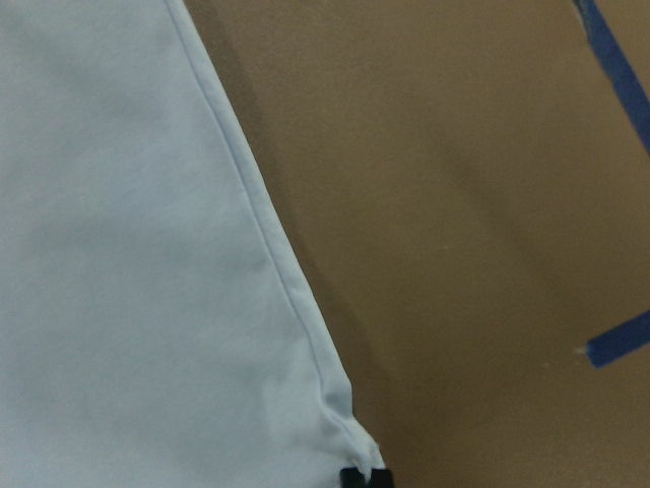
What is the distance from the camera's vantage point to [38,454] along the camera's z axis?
16.4cm

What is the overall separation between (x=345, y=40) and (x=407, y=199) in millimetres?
66

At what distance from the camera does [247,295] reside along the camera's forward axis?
0.169 m

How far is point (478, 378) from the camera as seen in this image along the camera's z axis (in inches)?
6.58

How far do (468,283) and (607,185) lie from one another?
0.209 ft

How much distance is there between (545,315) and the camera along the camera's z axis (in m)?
0.169

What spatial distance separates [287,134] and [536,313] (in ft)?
0.367

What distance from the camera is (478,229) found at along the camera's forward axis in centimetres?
17.2

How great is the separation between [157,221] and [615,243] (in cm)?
16.7

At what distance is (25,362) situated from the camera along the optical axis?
0.166 meters

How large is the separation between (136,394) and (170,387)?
12mm

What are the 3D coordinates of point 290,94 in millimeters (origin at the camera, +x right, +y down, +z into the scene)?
(-13, -56, 177)

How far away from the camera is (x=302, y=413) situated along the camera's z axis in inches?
6.47

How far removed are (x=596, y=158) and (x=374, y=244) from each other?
0.089 m

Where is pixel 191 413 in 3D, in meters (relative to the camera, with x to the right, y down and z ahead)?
(-0.047, 0.060, 0.165)

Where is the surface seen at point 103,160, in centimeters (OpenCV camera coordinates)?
(-8.2, -3.0, 17.3)

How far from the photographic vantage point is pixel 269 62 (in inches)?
7.01

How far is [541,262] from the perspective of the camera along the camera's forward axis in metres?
0.171
